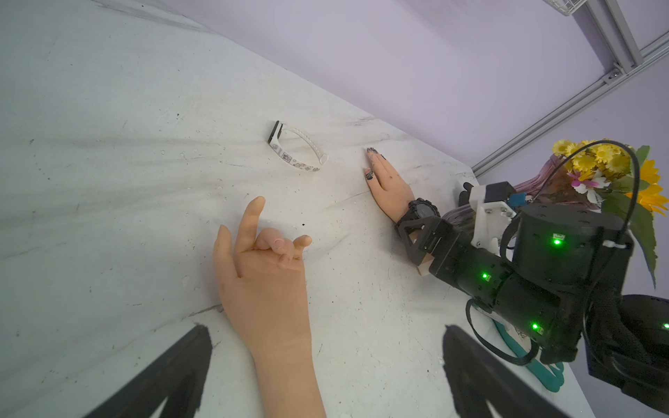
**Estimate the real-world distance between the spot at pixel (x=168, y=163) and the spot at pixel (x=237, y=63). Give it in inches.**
It's about 9.5in.

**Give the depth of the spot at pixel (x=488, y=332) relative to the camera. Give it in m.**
That's 0.419m.

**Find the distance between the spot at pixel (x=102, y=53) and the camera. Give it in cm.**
Depth: 28.8cm.

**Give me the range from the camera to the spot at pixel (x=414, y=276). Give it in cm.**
It's 38.6cm away.

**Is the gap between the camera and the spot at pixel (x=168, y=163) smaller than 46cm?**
Yes.

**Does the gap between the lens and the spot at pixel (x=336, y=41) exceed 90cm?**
No.

